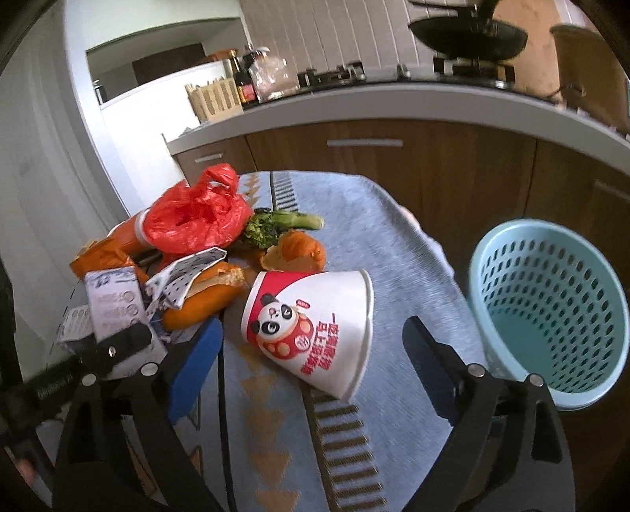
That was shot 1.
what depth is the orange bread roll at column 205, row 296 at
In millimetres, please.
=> The depth is 181 millimeters.
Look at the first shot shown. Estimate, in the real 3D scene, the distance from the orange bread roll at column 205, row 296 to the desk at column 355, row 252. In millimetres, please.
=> They're about 135 millimeters apart.
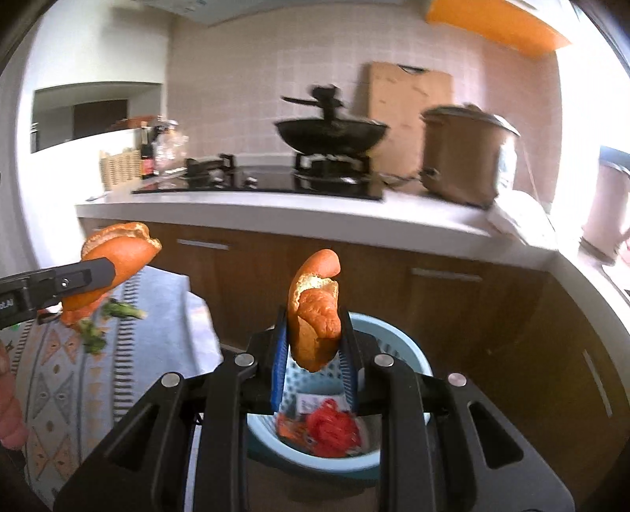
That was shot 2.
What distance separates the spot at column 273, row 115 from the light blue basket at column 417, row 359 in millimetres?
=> Looks like 963 millimeters.
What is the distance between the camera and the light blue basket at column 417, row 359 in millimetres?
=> About 317 millimeters.
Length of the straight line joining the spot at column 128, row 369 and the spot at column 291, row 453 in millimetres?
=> 223 millimeters
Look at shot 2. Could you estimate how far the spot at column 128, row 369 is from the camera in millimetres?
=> I'd estimate 215 millimeters.
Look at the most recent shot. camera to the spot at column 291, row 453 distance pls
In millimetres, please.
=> Close to 198 millimeters.
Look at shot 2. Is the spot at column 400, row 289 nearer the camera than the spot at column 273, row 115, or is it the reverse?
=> The nearer one is the spot at column 400, row 289.
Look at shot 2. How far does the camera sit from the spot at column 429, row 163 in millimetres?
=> Roughly 541 millimeters.
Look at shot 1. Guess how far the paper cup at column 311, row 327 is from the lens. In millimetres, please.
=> About 130 millimeters.
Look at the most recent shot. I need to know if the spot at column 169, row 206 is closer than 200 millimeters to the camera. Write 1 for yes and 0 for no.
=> 0
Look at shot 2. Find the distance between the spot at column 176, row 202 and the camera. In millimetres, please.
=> I'd say 447 millimeters.
